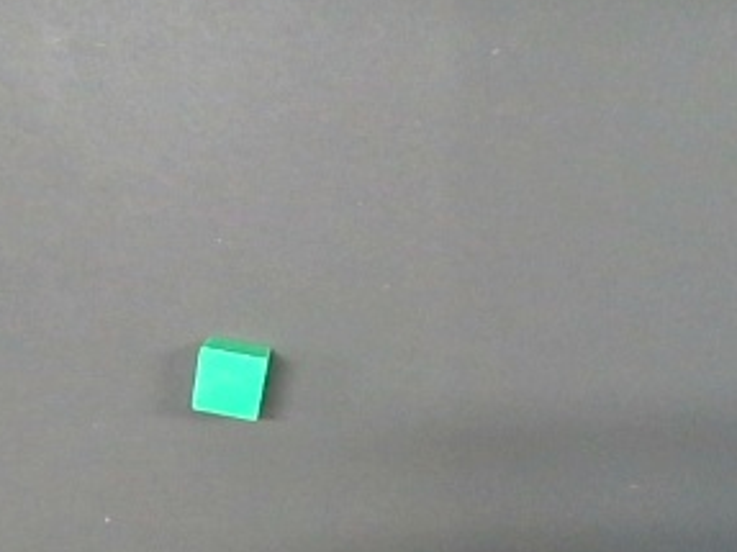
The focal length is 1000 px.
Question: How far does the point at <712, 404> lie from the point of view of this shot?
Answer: The point at <712, 404> sits about 580 mm away.

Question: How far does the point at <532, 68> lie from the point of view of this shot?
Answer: The point at <532, 68> sits about 559 mm away.

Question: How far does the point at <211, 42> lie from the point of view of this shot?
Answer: The point at <211, 42> sits about 550 mm away.

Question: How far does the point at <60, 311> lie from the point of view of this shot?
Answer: The point at <60, 311> sits about 558 mm away.

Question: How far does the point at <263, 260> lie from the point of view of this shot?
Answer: The point at <263, 260> sits about 561 mm away.

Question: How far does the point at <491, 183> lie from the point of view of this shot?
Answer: The point at <491, 183> sits about 563 mm away.

